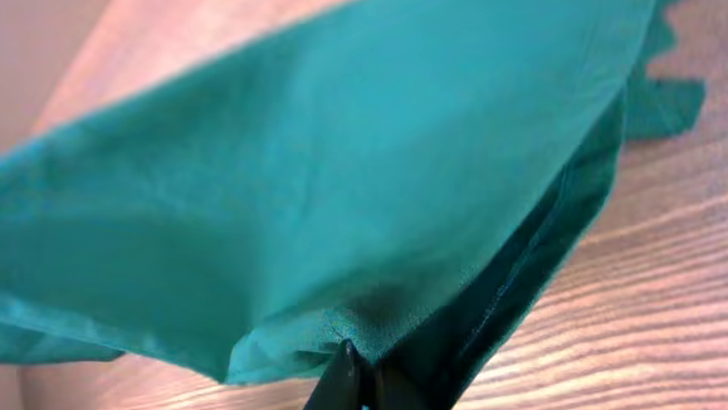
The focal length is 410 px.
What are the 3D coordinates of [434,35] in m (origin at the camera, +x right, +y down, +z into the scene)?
(0.044, -0.105, 0.252)

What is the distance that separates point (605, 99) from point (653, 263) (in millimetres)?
92

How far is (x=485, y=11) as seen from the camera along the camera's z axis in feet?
0.80

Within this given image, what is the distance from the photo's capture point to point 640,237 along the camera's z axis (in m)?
0.21

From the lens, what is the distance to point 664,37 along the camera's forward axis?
208mm

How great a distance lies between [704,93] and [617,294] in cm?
11.2

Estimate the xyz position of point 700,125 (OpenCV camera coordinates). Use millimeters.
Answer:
(170, -40, 199)

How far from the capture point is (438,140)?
0.804 ft

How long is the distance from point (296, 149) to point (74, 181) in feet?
0.45

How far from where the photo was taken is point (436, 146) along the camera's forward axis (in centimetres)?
24.5

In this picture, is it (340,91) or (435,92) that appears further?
(340,91)

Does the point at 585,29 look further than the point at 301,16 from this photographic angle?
No

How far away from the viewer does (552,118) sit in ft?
0.74

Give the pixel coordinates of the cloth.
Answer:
(352, 172)

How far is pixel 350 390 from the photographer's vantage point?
6.7 centimetres

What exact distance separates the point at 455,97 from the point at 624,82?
0.297 ft

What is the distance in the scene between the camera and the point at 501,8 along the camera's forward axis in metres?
0.24

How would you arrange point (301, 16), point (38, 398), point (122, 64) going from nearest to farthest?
point (301, 16) → point (122, 64) → point (38, 398)
